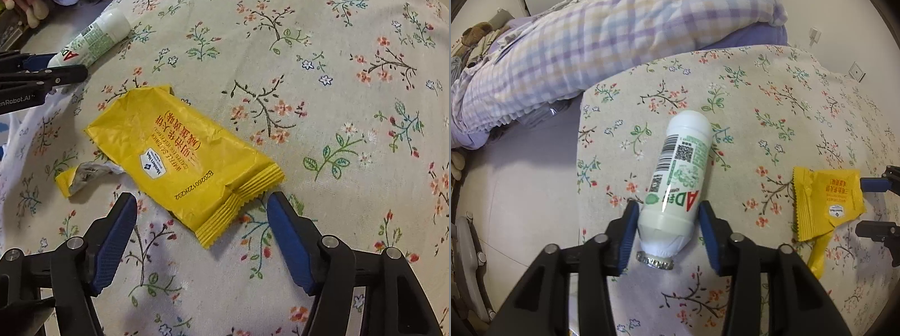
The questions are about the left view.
Prompt: Across, is the yellow snack wrapper at (182, 161) bigger than 5 inches?
Response: no

Prompt: the depth at the floral cloth at (354, 81)?
Response: Approximately 5.4 inches.

Prompt: Based on this photo, what's the distance between the yellow snack wrapper at (182, 161) and the bottle at (95, 37)?
Response: Close to 6.5 inches.

Prompt: What depth would a depth sensor at the camera report for the bottle at (95, 37)?
Response: About 8.0 inches.

